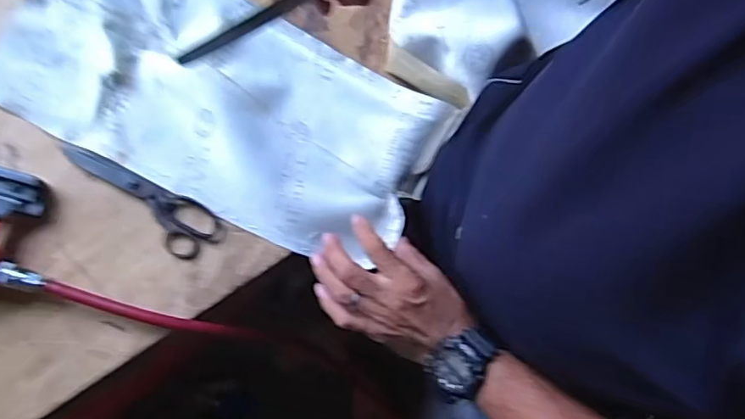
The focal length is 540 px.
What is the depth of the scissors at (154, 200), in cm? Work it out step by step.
Opposite edges: (62, 143), (200, 251)
Physical size across the view ≈ 18.9 cm
Size in the image = √((200 - 62)² + (251 - 143)²) = 175 px
Depth = focal length · physical size / size in the image = 540 · 18.9 / 175 = 58.3 cm
